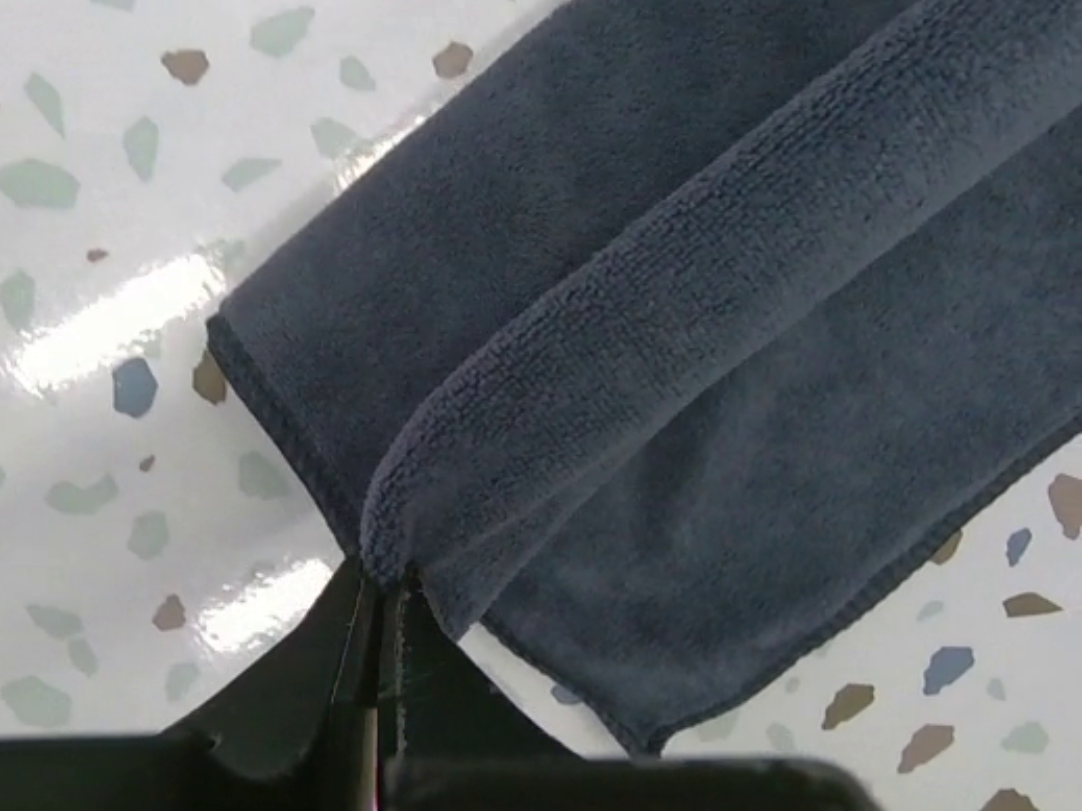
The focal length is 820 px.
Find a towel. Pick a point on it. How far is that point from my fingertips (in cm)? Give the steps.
Where the fingertips would meet: at (383, 574), depth ≈ 14.8 cm
Towel: at (691, 328), depth ≈ 13.9 cm
Ahead = object depth - fingertip depth = 13.9 - 14.8 = -0.9 cm
Right of the fingertips ≈ 5.3 cm
Down from the fingertips ≈ -4.4 cm
Straight-line distance = √(ahead² + right² + down²) = √((-0.9)² + 5.3² + (-4.4)²) = 6.9 cm
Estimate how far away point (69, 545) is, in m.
0.221
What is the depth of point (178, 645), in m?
0.228
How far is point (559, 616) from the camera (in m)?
0.226
